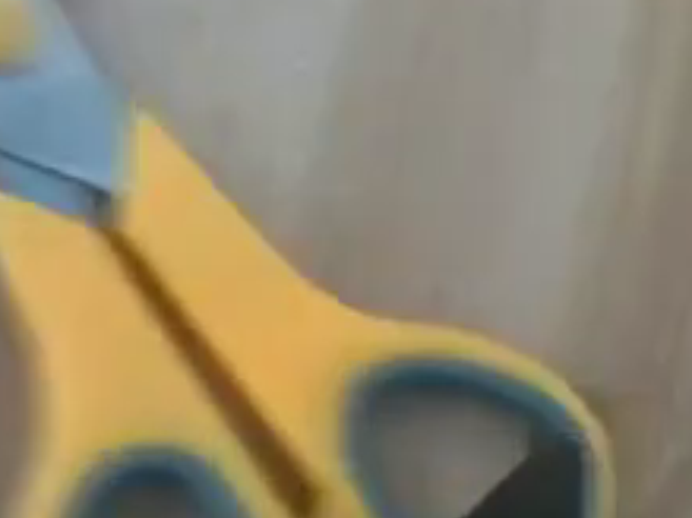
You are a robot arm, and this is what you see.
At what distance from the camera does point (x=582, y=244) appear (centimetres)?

16.5 cm.

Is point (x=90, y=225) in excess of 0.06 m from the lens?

Yep.

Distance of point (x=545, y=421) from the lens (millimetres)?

160 mm.

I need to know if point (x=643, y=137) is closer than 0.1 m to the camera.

Nope.

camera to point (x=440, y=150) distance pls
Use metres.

0.159 m.

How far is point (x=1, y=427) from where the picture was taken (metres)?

0.138 m.

